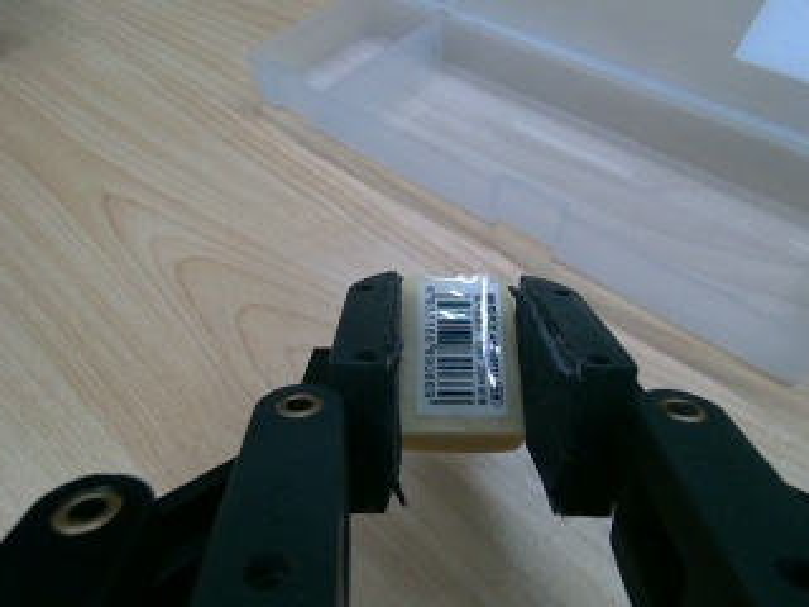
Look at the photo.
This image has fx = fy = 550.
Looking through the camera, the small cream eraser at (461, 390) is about 0.094 meters away.
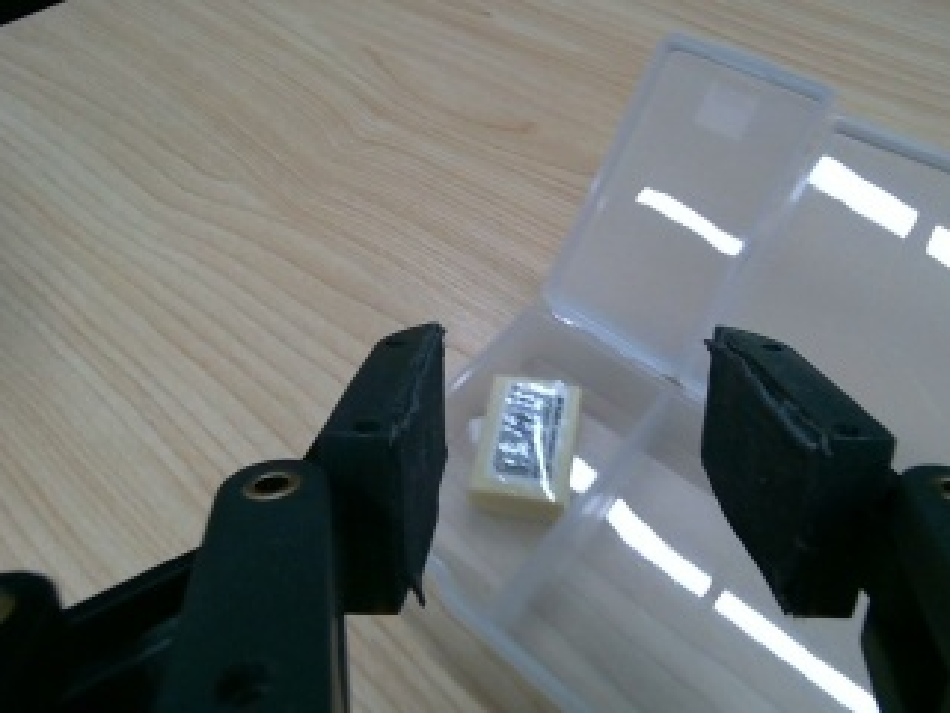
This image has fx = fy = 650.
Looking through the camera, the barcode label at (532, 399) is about 0.163 meters away.
